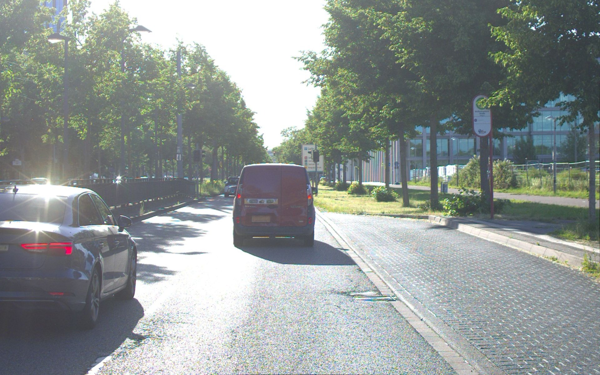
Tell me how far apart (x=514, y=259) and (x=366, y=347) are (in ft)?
29.0

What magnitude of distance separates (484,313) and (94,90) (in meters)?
20.9

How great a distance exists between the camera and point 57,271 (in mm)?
9266

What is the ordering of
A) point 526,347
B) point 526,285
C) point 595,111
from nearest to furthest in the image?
1. point 526,347
2. point 526,285
3. point 595,111

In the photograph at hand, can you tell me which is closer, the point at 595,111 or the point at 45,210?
the point at 45,210

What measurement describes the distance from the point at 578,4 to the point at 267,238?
7.92 meters

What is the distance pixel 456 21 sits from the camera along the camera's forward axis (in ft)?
98.8

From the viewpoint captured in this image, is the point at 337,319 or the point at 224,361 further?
the point at 337,319

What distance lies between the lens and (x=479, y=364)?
8727 millimetres

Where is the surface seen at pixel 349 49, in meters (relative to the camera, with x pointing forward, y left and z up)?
(42.66, -2.03, 5.32)

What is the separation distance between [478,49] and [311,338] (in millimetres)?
23384

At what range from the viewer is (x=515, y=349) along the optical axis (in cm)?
930

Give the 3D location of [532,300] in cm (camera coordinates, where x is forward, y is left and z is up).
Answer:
(1279, -280, -138)

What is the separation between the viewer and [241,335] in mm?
10327

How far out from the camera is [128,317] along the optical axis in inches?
457

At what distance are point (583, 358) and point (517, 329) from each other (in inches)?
64.2

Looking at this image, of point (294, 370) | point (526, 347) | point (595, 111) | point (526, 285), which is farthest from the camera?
point (595, 111)

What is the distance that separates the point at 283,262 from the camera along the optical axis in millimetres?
18699

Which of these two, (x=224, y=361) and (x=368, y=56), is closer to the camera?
(x=224, y=361)

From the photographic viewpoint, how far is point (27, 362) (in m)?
8.67

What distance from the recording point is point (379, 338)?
1028 cm

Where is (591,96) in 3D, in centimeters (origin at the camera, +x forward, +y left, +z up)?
(2102, -577, 170)

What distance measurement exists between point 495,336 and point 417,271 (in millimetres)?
6741
